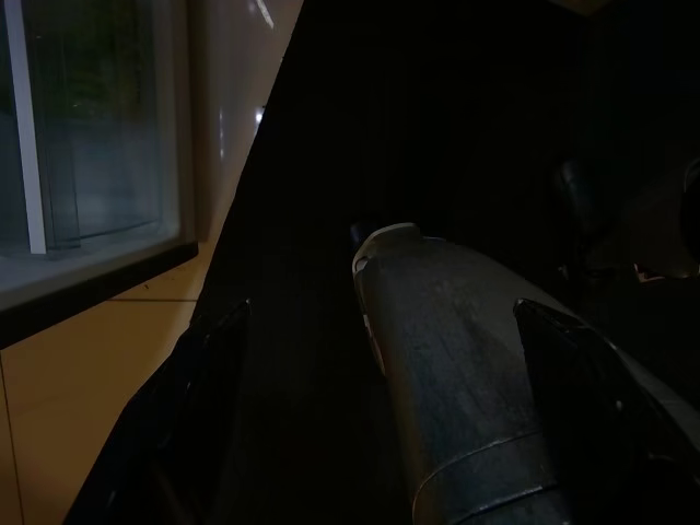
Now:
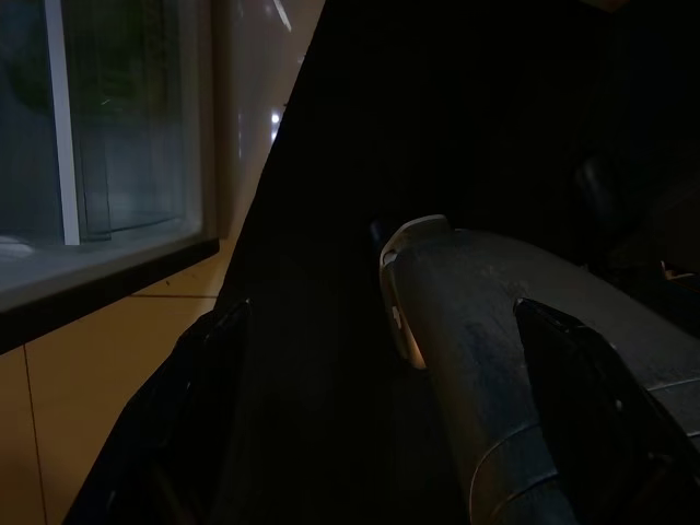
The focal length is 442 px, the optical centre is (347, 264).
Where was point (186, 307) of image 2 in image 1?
[166, 311]
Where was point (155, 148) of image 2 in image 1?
[129, 151]
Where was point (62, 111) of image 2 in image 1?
[25, 116]
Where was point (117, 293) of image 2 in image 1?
[87, 302]
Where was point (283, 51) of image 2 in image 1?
[261, 51]
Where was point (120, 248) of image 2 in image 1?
[91, 256]
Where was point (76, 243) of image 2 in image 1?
[42, 251]
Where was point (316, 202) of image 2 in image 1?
[296, 204]
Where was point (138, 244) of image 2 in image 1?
[110, 250]
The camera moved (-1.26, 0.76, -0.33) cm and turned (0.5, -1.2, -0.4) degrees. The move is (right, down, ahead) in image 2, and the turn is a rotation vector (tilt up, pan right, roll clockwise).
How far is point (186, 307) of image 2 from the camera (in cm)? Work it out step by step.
Same point in image 1: (166, 311)
Lens distortion: small
Corrected for the turn = (166, 311) rotated by (-0.5, 1.2, 0.4) degrees = (176, 313)
Shift in x = 176 − 186 = -10 px
Pixels from centre = 176 − 347 = -171 px
Depth = (focal length × move right − pixels from centre × move ahead) ÷ shift = (442 × (-1.26) − (-171) × (-0.33)) ÷ (-10) = (-556.92 − 56.43) ÷ (-10) = -613.35 ÷ (-10) = 61.3 cm
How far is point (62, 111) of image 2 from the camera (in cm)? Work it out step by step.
Same point in image 1: (25, 116)
Lens distortion: small
Corrected for the turn = (25, 116) rotated by (-0.5, 1.2, 0.4) degrees = (41, 120)
Shift in x = 41 − 62 = -21 px
Pixels from centre = 41 − 347 = -306 px
Depth = (focal length × move right − pixels from centre × move ahead) ÷ shift = (442 × (-1.26) − (-306) × (-0.33)) ÷ (-21) = (-556.92 − 100.98) ÷ (-21) = -657.9 ÷ (-21) = 31.3 cm
